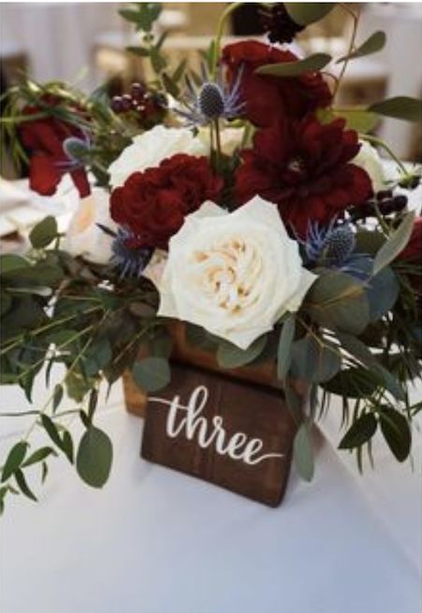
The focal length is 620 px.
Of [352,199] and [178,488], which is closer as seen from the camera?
[352,199]

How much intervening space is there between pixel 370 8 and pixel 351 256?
7.66 feet

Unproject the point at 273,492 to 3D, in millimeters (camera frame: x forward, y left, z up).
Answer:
(563, -57, -169)

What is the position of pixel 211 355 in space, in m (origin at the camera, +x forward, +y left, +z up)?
(0.56, 0.00, -0.04)

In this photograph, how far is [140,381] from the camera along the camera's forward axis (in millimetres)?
506

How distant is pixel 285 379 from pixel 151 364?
123 mm

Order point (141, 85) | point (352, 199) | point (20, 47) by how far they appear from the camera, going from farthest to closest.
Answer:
point (20, 47) → point (141, 85) → point (352, 199)

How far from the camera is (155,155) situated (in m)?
0.50

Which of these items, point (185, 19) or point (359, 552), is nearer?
point (359, 552)

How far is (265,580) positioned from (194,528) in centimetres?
8

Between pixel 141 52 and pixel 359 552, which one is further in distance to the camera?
pixel 141 52

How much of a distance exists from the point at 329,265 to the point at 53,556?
0.33 meters

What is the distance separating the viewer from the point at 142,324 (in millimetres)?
526

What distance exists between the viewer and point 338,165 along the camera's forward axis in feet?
1.48

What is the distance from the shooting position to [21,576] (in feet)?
1.66

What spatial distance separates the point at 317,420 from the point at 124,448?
0.20m

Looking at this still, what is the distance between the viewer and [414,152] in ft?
4.01

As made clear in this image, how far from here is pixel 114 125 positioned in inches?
25.1

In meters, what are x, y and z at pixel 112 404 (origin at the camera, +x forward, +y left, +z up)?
(0.69, 0.11, -0.11)

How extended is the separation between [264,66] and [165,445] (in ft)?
1.15

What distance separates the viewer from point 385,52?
8.30ft

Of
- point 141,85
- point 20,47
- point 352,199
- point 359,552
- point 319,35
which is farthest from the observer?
point 319,35

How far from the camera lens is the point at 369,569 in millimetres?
516
